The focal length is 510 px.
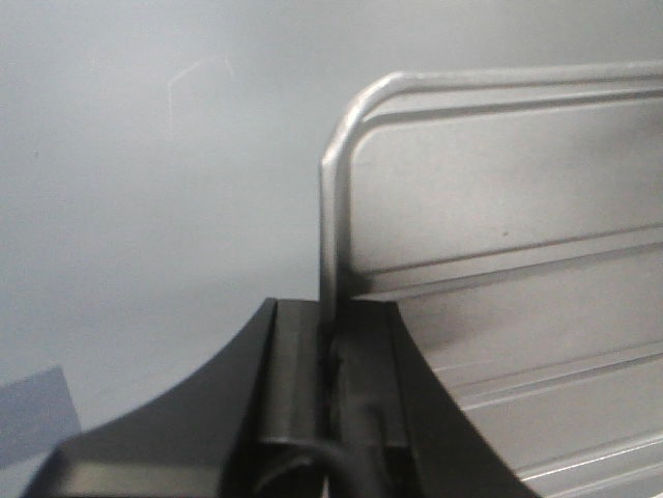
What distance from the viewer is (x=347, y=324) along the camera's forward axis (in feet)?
0.339

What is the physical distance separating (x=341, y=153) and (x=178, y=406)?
64 mm

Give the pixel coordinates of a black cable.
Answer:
(316, 467)

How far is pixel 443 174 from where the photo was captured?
0.437 ft

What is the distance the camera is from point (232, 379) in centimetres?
8.2

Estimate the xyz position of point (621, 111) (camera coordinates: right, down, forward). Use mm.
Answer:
(80, -30, 137)

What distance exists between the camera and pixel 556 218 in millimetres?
144

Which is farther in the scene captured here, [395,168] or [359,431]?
[395,168]

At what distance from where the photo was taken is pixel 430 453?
0.223 ft

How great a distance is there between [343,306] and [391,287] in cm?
2.6

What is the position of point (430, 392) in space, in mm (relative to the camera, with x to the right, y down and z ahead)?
(18, 27, 83)

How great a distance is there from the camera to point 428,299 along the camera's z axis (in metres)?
0.141

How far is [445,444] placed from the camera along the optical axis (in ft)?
0.231

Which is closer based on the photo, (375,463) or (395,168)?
(375,463)

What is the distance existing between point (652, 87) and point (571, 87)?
2.5 centimetres

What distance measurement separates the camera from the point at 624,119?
138 millimetres

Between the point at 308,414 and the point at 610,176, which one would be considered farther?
the point at 610,176
